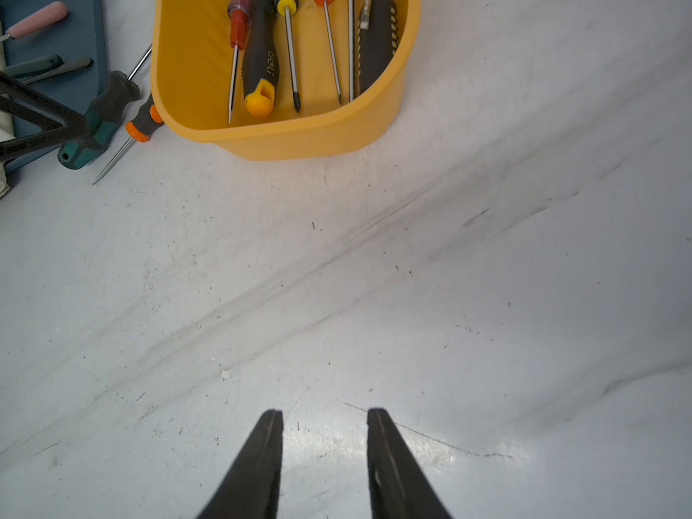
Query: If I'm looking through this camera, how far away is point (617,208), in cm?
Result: 17.2
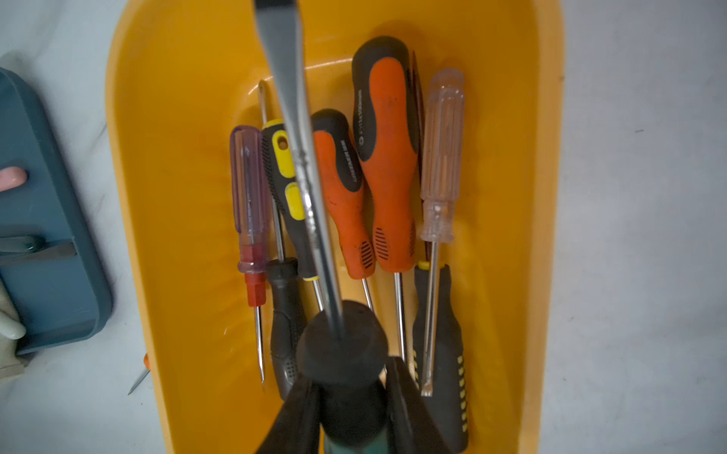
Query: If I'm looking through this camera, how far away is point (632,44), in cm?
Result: 10.8
